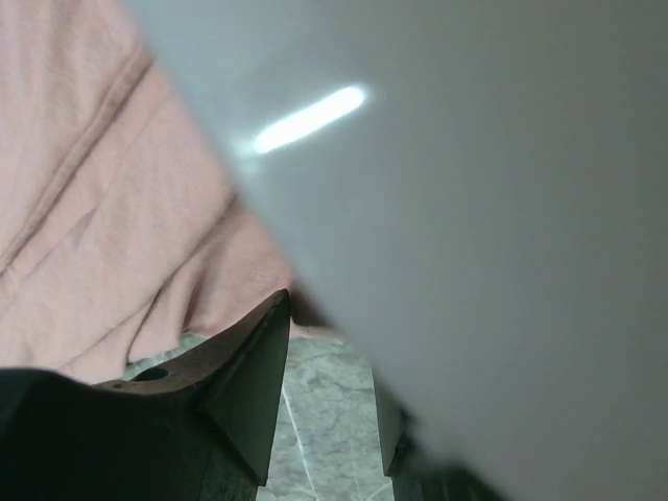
Operator: how far forward along the tool axis is the pink cloth at [130, 247] relative to the finger tips
Robot: 0.025 m
Operator: Is the pink cloth at [130, 247] left or right of the robot hand?
Robot: left
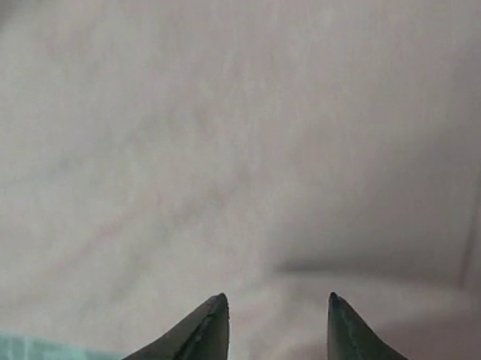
Operator: how far forward along the tool axis is the pink cloth at [124, 128] relative to the finger tips
Robot: 0.060 m
Operator: Is the pink cloth at [124, 128] left or right of the robot hand?
Robot: left
